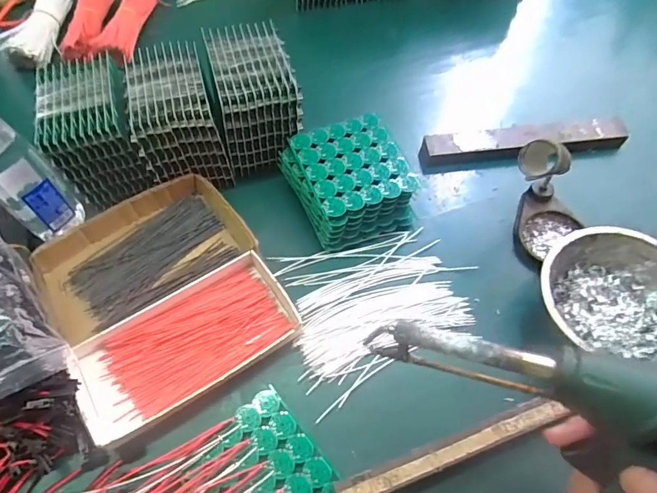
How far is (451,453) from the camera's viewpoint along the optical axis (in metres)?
0.316

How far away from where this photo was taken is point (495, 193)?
46.7 cm

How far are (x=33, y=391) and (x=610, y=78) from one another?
27.91 inches

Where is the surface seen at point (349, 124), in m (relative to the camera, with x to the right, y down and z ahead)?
(0.020, -0.120, 0.454)

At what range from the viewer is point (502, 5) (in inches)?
24.55

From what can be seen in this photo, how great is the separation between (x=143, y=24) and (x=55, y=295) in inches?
16.01

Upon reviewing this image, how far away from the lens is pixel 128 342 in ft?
1.228

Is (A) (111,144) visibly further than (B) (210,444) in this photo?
Yes

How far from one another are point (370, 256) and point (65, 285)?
0.292 meters

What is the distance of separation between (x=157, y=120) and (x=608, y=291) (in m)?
0.423

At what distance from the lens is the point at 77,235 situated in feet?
1.364

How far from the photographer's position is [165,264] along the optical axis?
41.5 centimetres

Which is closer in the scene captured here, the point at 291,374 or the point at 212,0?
the point at 291,374

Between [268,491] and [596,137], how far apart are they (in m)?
0.465

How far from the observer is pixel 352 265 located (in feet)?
1.379

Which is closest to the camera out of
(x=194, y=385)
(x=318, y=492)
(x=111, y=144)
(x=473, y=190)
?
(x=318, y=492)

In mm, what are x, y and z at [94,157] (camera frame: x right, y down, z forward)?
(-221, -83, 410)

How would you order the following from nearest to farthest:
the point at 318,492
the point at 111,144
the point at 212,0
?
the point at 318,492 < the point at 111,144 < the point at 212,0

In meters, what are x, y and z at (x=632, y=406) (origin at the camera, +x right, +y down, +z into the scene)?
(0.138, 0.074, 0.203)

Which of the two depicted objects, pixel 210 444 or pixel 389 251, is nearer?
pixel 210 444

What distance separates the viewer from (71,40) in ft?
1.834

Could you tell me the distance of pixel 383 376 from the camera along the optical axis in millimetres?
363

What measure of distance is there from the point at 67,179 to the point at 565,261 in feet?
1.550
